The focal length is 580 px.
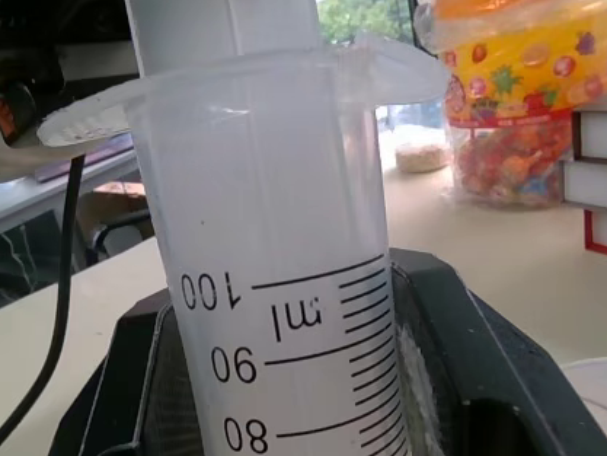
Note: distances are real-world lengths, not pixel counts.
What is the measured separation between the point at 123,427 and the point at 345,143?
45mm

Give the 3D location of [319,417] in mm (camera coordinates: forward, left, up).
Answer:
(76, -2, -25)

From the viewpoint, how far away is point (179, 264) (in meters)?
0.08

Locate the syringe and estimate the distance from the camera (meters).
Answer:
[281, 353], 0.074 meters

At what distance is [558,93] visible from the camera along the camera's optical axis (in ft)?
1.51

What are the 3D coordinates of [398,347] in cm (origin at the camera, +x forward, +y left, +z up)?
(8.3, -1.3, -1.7)

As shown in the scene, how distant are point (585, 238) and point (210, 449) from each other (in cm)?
39.8

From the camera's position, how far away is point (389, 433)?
0.08 metres

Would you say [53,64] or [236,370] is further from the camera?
[53,64]

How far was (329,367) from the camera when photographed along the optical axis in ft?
0.25

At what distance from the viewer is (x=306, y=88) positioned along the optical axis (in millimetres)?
74

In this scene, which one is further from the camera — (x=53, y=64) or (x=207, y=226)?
(x=53, y=64)

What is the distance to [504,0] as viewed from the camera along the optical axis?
0.45 meters

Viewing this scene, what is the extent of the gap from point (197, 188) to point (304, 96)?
18mm

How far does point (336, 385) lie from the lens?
3.00 inches

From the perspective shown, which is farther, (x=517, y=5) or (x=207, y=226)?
(x=517, y=5)

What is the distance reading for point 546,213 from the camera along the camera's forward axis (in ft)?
1.60

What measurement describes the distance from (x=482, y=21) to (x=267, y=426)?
1.458 ft
